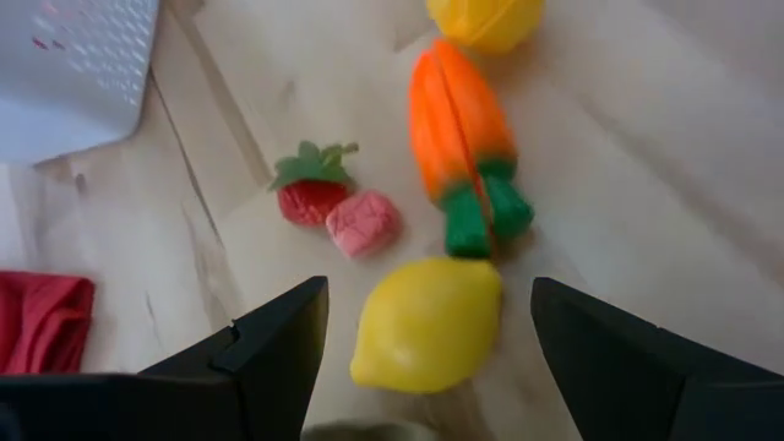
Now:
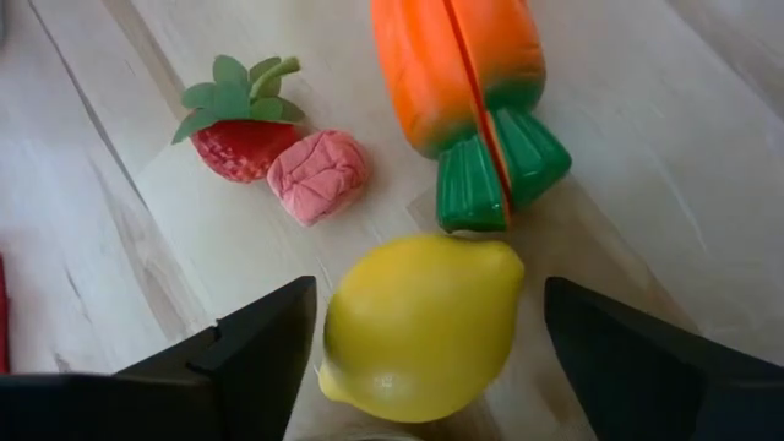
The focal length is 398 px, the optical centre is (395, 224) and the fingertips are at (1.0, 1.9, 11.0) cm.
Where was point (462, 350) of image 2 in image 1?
[458, 336]
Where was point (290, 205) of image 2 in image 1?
[340, 240]
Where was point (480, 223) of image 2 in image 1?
[472, 247]
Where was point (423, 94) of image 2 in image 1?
[437, 164]
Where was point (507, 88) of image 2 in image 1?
[492, 163]
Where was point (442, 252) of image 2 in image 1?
[445, 266]
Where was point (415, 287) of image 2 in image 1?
[429, 289]
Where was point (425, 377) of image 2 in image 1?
[431, 353]
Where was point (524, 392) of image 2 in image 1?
[507, 391]
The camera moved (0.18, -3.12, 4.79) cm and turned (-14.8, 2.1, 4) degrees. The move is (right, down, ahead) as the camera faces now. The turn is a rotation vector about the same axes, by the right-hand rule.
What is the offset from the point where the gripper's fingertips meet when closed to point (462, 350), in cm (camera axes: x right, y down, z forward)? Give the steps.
Same point in image 1: (458, 336)
Lens distortion: small
Corrected for the turn = (458, 336) rotated by (14.8, -2.1, -4) degrees = (445, 226)
Parallax in y = 226 - 350 = -124 px
Pixels from centre = 226 - 224 = 2 px
Depth = (focal length · move down - pixels from centre · move ahead) / parallax = (398 · (-3.12) - 2 · 4.79) / (-124) = (-1241.76 - 9.58) / (-124) = -1251.34 / (-124) = 10.1 cm
Right of the camera = (x - centre x) · depth / focal length = (462 - 395) · 10.1 / 398 = 1.7 cm
Down from the camera = (y - centre y) · depth / focal length = (350 - 224) · 10.1 / 398 = 3.2 cm
From the fingertips = (right, down, depth) - fingertips = (1.7, 3.2, 10.1) - (1.0, 1.9, 11.0) = (0.7, 1.3, -0.9) cm
Between the fingers? yes
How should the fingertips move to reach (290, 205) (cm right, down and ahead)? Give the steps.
Same point in image 1: (340, 240)
Lens distortion: small
Corrected for the turn = (340, 240) rotated by (14.8, -2.1, -4) degrees = (321, 140)
Parallax in y = 140 - 205 = -65 px
Pixels from centre = 140 - 224 = -84 px
Depth = (focal length · move down - pixels from centre · move ahead) / parallax = (398 · (-3.12) - (-84) · 4.79) / (-65) = (-1241.76 - (-402.36)) / (-65) = -839.4 / (-65) = 12.9 cm
Right of the camera = (x - centre x) · depth / focal length = (290 - 395) · 12.9 / 398 = -3.4 cm
Down from the camera = (y - centre y) · depth / focal length = (205 - 224) · 12.9 / 398 = -0.6 cm
From the fingertips = (right, down, depth) - fingertips = (-3.4, -0.6, 12.9) - (1.0, 1.9, 11.0) = (-4.4, -2.5, 1.9) cm
Between the fingers? no
